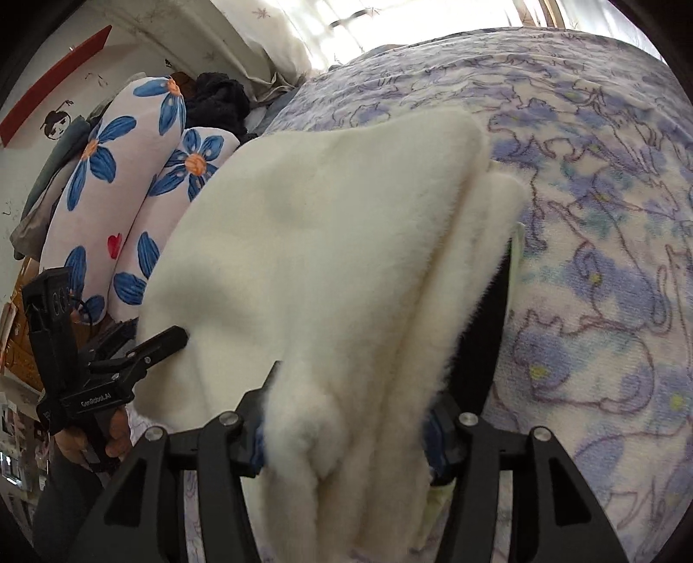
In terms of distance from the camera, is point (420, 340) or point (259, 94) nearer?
point (420, 340)

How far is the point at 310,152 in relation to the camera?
0.196 m

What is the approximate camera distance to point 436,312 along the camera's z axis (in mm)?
97

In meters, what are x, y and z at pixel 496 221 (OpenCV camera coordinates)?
(0.065, -0.034, 0.100)

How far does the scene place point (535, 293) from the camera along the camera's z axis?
136 mm

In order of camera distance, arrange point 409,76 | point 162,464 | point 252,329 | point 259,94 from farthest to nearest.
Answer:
1. point 259,94
2. point 409,76
3. point 252,329
4. point 162,464

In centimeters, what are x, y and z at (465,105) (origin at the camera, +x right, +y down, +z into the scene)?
(15.0, -24.4, 24.5)

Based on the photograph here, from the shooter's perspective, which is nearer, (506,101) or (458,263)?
(458,263)

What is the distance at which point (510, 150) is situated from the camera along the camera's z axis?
0.190 m

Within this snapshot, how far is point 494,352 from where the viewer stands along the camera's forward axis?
11.2cm

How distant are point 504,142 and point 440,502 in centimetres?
29.6

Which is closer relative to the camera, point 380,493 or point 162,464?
point 162,464

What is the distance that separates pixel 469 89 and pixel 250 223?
34.5 centimetres

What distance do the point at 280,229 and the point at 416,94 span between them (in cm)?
34.8

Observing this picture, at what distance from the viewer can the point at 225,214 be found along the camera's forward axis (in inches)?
8.13

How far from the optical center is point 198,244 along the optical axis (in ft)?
0.647

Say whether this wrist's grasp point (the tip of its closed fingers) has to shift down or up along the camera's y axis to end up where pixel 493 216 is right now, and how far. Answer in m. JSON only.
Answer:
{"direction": "up", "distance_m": 0.073}

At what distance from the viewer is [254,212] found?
19.5cm

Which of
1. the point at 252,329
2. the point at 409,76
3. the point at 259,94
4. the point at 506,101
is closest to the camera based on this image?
the point at 252,329

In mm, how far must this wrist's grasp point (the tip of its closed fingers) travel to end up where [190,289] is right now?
141

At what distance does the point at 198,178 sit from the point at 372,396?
2.279ft

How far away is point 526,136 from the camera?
18.3cm

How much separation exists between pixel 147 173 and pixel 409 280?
670 mm

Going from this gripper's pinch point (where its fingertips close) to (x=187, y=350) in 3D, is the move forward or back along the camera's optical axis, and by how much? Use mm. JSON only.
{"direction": "forward", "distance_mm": 44}

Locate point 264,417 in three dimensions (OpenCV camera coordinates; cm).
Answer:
(-2.9, 4.2, 8.4)

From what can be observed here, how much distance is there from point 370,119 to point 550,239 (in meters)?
0.325

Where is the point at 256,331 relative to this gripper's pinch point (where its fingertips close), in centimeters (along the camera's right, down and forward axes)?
(-5.6, -1.7, 2.3)
